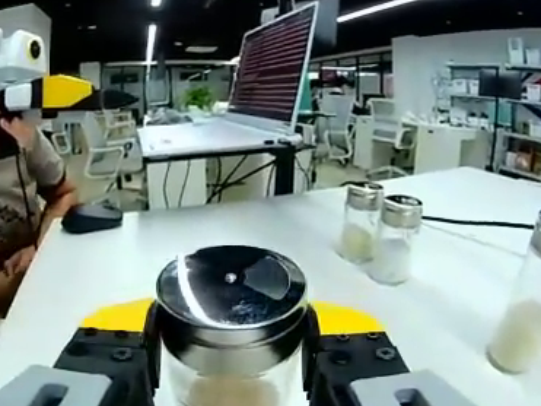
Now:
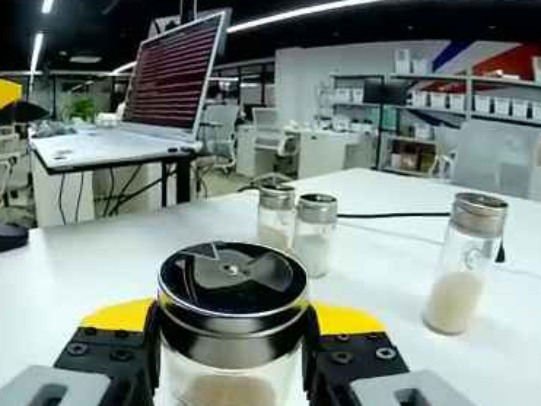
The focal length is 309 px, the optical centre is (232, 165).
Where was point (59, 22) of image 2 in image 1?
[169, 14]
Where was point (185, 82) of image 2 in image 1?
[285, 74]
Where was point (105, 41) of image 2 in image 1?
[218, 31]
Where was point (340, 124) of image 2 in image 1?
[457, 118]
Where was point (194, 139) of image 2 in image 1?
[293, 132]
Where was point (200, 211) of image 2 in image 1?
[297, 204]
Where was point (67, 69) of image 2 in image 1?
[183, 59]
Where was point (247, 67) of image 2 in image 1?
[364, 56]
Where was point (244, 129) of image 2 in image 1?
[362, 120]
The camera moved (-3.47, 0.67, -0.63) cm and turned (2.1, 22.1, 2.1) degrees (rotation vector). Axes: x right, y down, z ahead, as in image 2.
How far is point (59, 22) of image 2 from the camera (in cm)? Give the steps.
In image 1: (169, 14)
Lens distortion: too large to triangulate
Estimated depth ≈ 386.5 cm
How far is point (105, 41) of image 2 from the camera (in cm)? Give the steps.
In image 1: (218, 31)
Lens distortion: too large to triangulate
Estimated depth ≈ 445.1 cm
